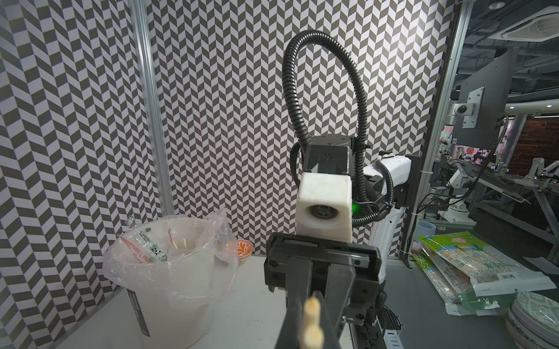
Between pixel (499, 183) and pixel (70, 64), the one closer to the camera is pixel (70, 64).
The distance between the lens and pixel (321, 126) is 0.686 metres.
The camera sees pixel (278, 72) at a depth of 0.641 metres.
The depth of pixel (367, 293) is 0.174 metres.
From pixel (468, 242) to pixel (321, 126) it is 0.661 metres.
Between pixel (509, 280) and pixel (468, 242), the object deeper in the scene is pixel (468, 242).
